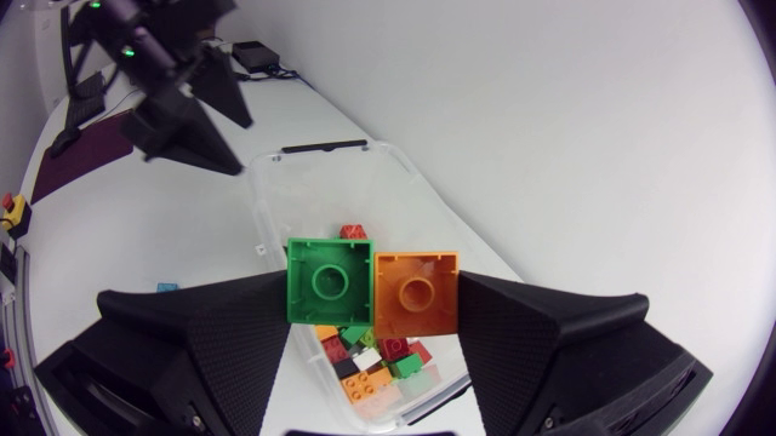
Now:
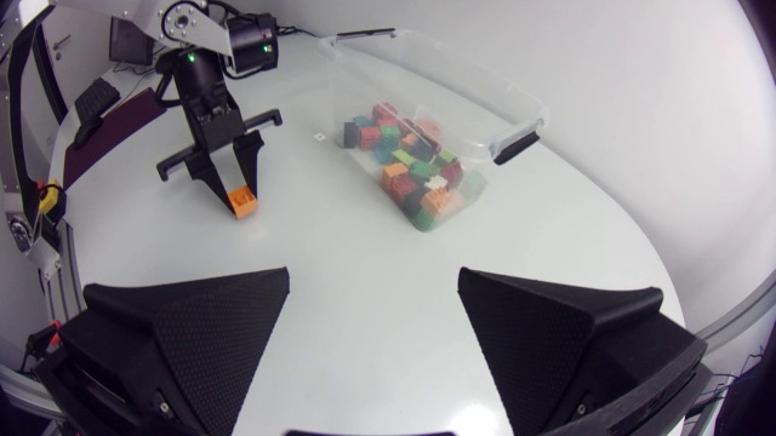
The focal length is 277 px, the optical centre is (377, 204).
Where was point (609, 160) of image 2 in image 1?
hidden
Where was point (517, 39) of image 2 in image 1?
[532, 158]
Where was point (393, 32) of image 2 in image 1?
[365, 144]
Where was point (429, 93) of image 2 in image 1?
[393, 235]
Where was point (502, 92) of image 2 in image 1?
hidden
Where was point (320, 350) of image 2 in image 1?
out of view
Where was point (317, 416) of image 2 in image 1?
out of view
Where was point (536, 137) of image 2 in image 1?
hidden
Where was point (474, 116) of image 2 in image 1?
hidden
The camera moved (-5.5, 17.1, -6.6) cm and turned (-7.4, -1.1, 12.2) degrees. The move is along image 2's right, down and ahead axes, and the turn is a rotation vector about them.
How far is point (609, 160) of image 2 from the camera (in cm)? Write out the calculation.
In image 1: hidden, so can't triangulate
Depth ≈ 46.0 cm
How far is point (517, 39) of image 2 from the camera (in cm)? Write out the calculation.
In image 1: (532, 158)
Lens distortion: too large to triangulate
Depth ≈ 46.5 cm
